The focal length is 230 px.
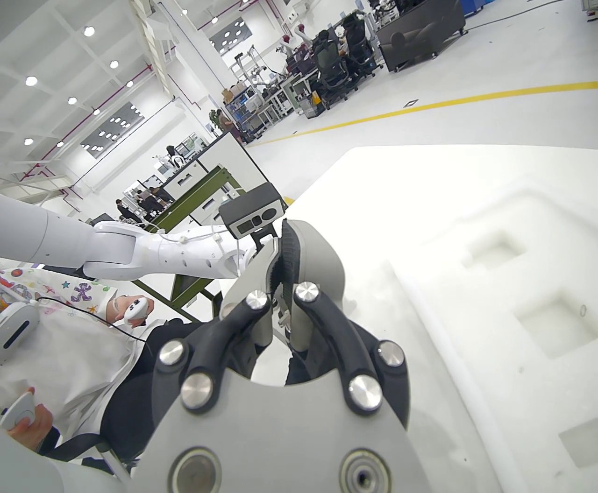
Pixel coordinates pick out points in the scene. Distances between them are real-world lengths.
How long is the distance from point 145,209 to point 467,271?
5826mm

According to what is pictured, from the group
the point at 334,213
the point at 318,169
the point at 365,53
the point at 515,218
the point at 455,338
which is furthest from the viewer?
the point at 365,53

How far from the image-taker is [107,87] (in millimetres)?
5317

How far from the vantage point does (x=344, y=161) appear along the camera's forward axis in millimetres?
691

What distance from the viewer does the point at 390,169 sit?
0.508m

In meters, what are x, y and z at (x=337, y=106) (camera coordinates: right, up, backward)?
(0.842, 2.393, -3.999)

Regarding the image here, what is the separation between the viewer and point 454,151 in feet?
1.355

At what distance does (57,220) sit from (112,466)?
635 millimetres

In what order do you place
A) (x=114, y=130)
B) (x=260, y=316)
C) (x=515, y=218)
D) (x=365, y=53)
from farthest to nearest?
(x=114, y=130) → (x=365, y=53) → (x=515, y=218) → (x=260, y=316)

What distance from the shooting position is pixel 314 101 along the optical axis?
4.370 m

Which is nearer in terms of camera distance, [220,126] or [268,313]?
[268,313]

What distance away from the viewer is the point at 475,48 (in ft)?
7.085

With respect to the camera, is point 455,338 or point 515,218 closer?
point 455,338

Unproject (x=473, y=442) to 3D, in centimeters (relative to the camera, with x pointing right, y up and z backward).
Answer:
(15.9, -17.8, -17.0)

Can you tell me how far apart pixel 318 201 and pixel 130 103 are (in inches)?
294.39

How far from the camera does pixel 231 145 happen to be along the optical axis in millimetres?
1816

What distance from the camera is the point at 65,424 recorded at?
49.0cm

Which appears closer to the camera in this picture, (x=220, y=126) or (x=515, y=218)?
(x=515, y=218)

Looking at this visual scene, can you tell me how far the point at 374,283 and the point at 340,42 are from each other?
501.2cm

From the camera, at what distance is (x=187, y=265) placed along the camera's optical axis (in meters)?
0.423

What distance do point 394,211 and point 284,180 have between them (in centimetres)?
265.0

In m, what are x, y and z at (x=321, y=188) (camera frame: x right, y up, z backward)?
(0.090, 0.144, -0.662)

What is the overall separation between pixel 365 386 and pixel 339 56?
474.2 cm
